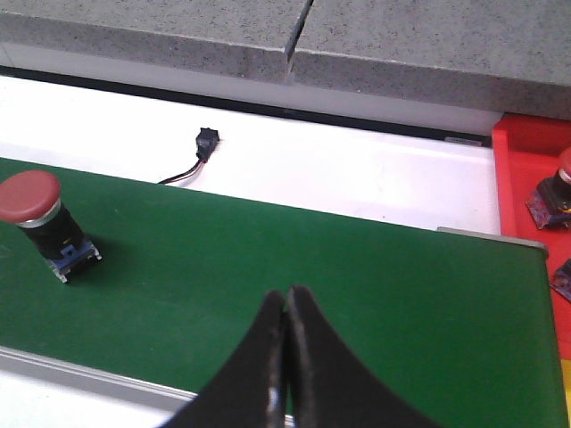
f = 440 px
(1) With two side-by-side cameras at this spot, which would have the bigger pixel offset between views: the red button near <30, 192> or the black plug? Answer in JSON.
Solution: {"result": "the red button"}
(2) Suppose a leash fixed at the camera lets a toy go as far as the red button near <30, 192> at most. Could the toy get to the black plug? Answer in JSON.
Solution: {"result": "no"}
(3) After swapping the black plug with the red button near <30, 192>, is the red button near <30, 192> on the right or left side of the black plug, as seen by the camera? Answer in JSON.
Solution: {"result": "right"}
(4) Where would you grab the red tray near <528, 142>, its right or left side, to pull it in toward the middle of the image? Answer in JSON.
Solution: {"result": "left"}
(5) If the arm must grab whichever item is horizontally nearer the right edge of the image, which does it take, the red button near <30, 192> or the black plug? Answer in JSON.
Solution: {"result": "the black plug"}
